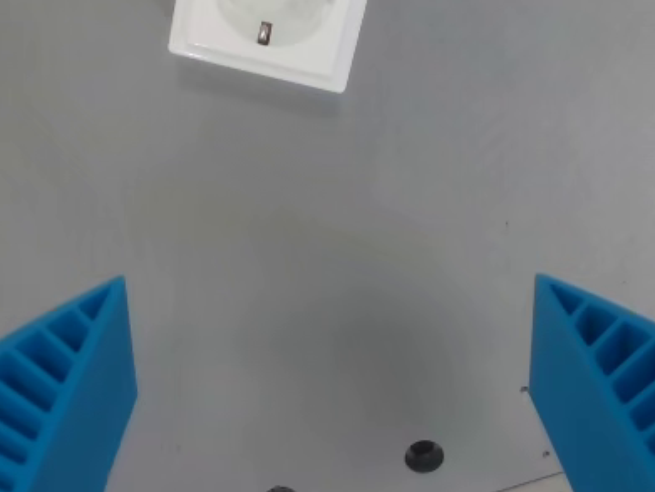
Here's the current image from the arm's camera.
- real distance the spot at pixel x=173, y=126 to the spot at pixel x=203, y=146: 14 mm.
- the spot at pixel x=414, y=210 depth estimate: 415 mm.
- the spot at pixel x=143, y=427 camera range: 452 mm.
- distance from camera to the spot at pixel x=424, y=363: 443 mm.
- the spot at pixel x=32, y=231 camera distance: 415 mm.
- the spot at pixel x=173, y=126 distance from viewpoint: 400 mm.
